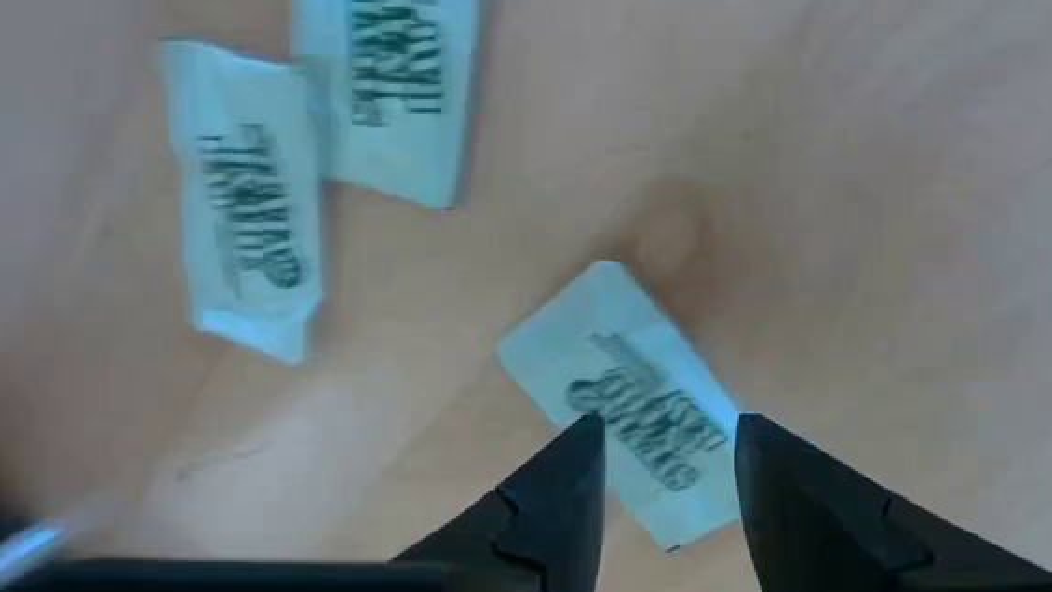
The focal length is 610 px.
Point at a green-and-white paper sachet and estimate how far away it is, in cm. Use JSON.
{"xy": [241, 123], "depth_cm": 11.9}
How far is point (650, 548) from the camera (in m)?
0.138
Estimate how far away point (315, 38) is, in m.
0.110
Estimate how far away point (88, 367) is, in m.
0.151
